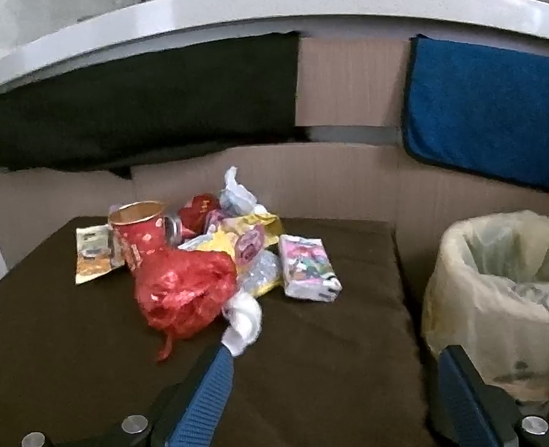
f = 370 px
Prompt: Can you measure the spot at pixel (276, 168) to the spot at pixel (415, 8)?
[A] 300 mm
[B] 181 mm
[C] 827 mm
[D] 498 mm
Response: A

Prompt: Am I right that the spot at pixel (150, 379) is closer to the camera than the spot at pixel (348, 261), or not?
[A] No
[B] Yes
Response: B

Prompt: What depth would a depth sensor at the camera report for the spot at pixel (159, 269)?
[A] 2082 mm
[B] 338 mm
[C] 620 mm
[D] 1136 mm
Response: B

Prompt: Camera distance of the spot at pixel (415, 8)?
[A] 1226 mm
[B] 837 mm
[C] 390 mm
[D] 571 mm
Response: C

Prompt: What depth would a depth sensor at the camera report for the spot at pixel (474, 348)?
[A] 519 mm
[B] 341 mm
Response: B

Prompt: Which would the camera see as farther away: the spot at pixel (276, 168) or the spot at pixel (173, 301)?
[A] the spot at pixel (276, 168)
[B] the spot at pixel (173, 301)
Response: A

